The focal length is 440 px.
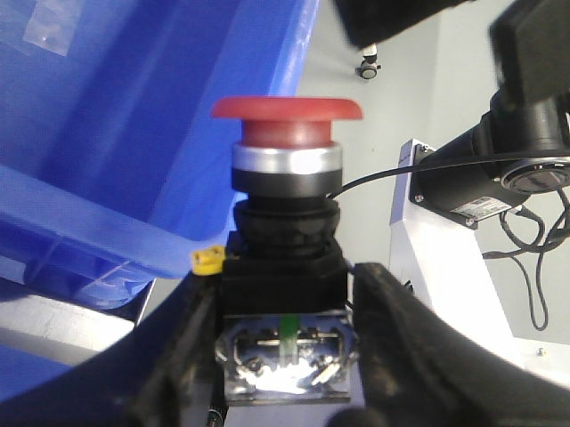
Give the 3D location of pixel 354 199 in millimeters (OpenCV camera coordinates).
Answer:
(224, 19, 1416)

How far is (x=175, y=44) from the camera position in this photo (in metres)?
0.393

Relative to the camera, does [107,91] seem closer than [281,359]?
No

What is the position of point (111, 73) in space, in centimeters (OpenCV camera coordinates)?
(-14.0, -9.7, 35.4)

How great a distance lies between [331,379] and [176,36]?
35.9 centimetres

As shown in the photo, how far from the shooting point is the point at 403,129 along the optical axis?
1669mm

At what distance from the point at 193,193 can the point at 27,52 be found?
7.21 inches

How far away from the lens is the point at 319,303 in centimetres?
10.9

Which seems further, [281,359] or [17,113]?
[17,113]

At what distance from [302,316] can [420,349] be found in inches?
1.42

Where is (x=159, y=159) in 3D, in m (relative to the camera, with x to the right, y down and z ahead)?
(-0.100, -0.027, 0.348)

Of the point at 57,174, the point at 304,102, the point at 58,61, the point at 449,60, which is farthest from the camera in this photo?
the point at 449,60

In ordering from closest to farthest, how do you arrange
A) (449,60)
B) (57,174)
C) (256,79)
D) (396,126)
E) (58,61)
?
(256,79) < (57,174) < (58,61) < (396,126) < (449,60)

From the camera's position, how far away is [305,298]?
108 mm

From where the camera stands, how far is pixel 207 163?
26.5cm

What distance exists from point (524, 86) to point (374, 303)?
11.1cm

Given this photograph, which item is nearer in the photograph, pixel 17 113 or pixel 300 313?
pixel 300 313

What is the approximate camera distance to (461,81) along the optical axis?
192.2 centimetres

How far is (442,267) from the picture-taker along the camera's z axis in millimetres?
484

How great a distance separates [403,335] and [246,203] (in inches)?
1.96

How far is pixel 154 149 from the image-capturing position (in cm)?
34.9

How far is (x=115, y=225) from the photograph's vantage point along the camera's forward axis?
0.160 metres
